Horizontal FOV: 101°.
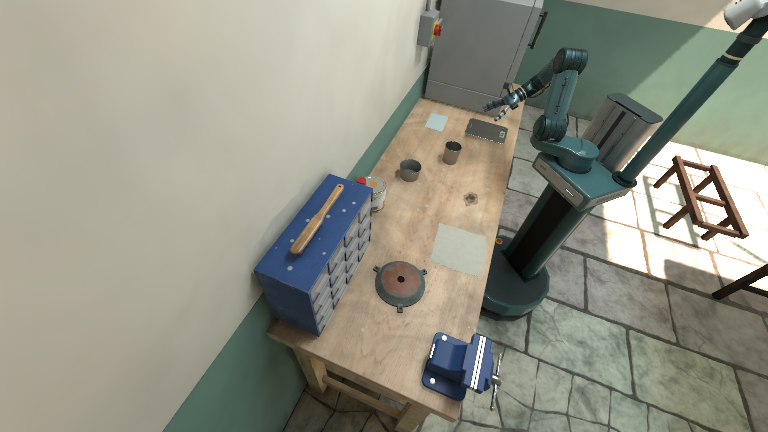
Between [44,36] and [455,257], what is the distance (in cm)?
114.6

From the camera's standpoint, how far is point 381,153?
5.167 feet

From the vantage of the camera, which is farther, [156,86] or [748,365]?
[748,365]

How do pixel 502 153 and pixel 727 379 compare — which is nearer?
pixel 502 153

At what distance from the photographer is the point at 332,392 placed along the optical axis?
1.676 metres

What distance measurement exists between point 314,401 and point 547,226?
150.9cm

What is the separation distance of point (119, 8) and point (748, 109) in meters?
4.691

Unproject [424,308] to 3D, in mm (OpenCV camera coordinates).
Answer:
(138, 315, 1079)

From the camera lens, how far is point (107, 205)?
414 millimetres

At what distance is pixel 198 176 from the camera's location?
0.540m

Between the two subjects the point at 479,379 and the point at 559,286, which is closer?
the point at 479,379

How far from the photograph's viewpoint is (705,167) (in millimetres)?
2726

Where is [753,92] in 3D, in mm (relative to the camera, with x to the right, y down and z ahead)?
(3413, -1141, 2928)

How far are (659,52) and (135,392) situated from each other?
4298 millimetres

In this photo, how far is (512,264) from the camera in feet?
6.485

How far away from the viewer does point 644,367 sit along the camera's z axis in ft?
6.139

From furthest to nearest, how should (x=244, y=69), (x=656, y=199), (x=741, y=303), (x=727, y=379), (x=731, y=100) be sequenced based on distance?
(x=731, y=100)
(x=656, y=199)
(x=741, y=303)
(x=727, y=379)
(x=244, y=69)

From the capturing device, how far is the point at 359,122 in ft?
3.808

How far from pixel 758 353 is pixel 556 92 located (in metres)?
2.297

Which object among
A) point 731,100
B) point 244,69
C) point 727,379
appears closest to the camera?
point 244,69

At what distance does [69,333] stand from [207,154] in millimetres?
311

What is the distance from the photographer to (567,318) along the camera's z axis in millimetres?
2038

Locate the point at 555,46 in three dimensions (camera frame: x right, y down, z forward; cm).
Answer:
(176.1, -174.0, 325.4)
